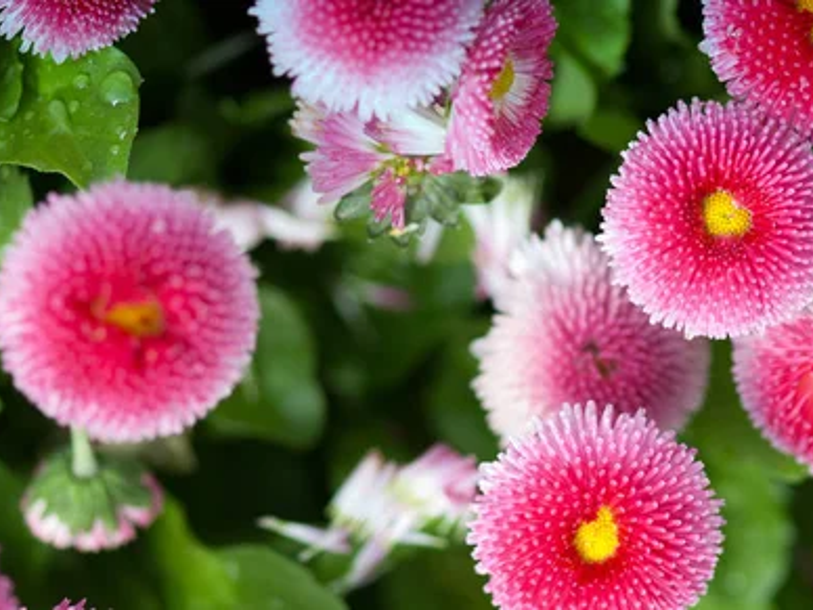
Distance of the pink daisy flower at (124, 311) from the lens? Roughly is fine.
around 29cm
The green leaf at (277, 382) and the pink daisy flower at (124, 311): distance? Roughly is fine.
around 8cm
